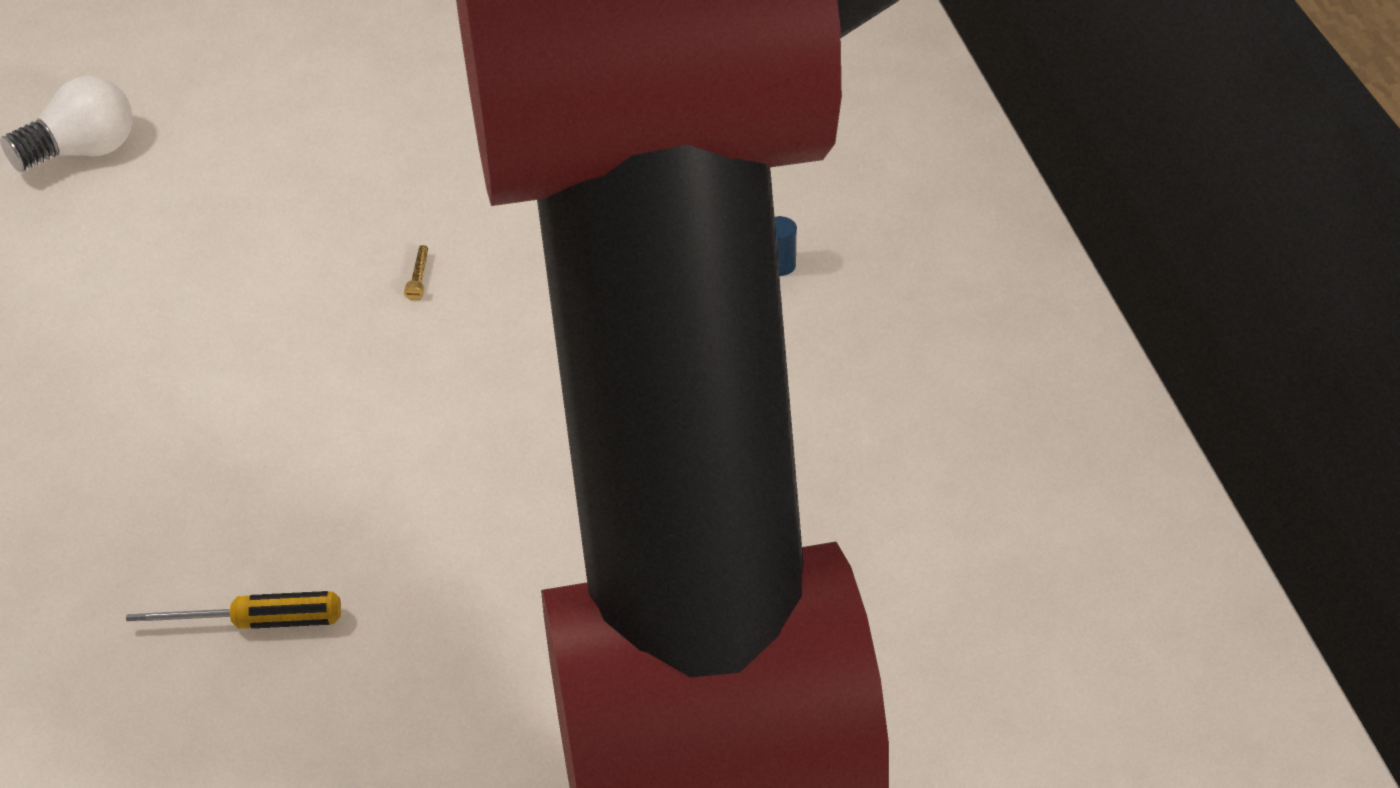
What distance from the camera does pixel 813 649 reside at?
0.66 meters

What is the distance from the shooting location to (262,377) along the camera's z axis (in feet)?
3.57

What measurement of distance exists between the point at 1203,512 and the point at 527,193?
0.53m

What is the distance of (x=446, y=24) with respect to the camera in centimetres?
133.1

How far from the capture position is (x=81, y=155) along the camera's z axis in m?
1.22

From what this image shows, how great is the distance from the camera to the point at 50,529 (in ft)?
3.31

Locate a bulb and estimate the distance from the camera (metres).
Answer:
(73, 124), 1.197 metres

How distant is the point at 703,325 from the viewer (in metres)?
0.61

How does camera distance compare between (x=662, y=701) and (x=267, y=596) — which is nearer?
(x=662, y=701)

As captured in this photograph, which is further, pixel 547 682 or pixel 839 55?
pixel 547 682

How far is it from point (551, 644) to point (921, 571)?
0.34 meters

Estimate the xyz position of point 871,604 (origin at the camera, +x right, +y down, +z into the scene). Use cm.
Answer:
(8.6, 10.6, 96.4)

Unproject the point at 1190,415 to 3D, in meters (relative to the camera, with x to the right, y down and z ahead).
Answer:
(0.328, 0.014, 1.280)

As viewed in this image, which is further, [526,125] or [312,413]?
[312,413]

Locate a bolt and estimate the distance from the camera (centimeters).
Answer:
[415,284], 112.4 centimeters

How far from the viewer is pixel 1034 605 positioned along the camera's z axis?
961 millimetres

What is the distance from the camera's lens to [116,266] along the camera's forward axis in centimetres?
115.7

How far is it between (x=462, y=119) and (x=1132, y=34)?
44.4 cm

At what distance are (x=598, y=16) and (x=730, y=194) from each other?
0.07 m
